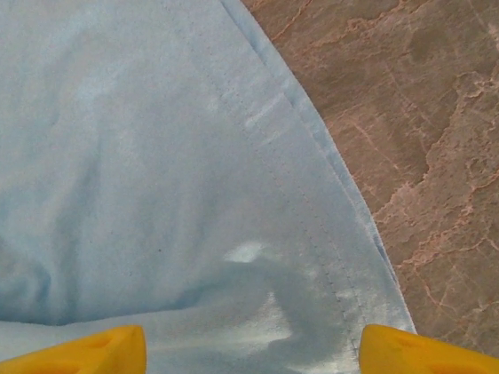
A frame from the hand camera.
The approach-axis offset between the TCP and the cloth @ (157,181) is 74 millimetres.
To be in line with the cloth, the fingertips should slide 42 millimetres to the left.
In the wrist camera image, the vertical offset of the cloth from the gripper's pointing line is 17 millimetres up.
